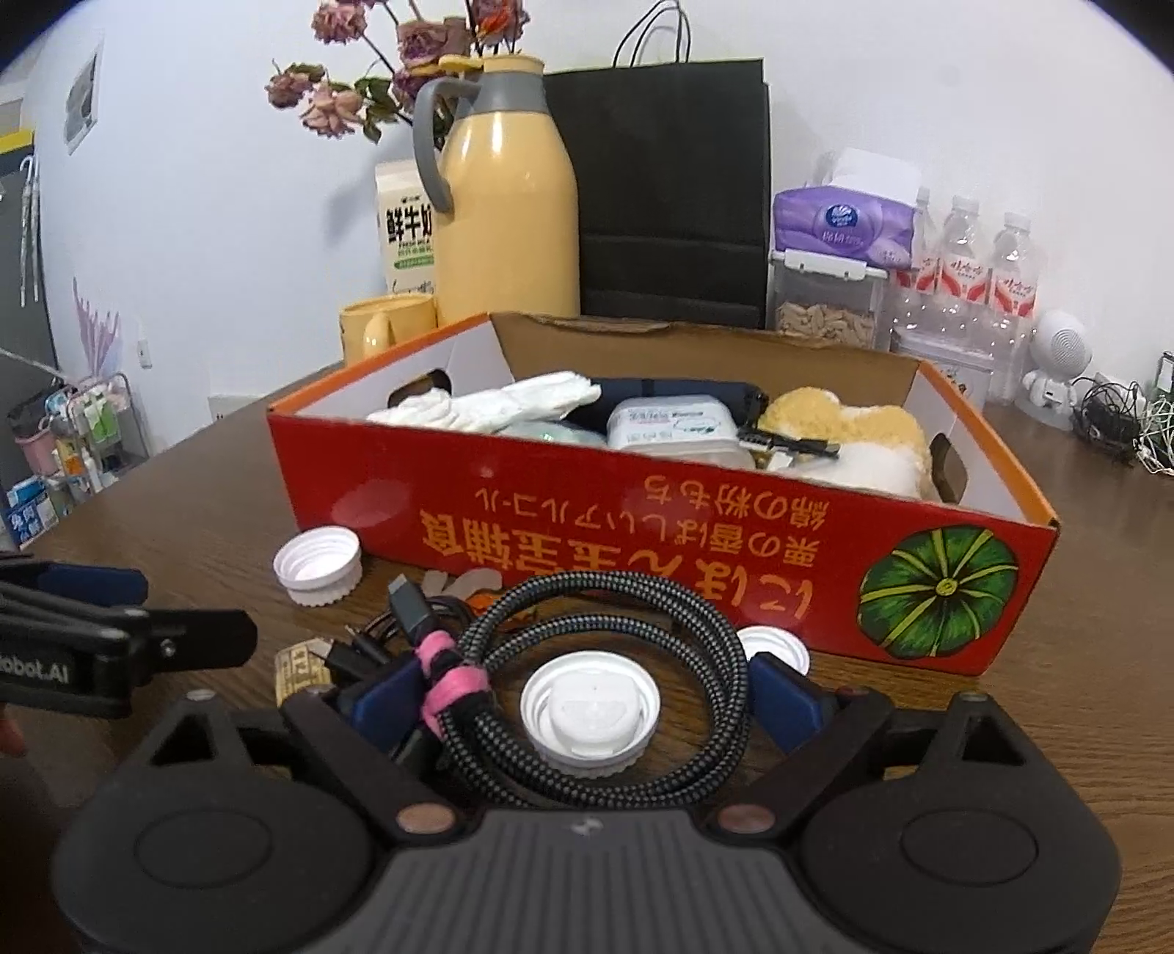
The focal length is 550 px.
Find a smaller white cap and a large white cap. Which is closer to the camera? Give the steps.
Smaller white cap: pixel (320, 564), depth ~ 21.6 cm
Large white cap: pixel (588, 707), depth ~ 15.5 cm
Compare the depths: 15.5 < 21.6
Closer to the camera: large white cap
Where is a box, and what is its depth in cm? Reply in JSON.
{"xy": [780, 551], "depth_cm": 17.0}
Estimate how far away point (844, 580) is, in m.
0.17
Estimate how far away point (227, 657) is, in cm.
13.9
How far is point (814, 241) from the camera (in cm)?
41.9
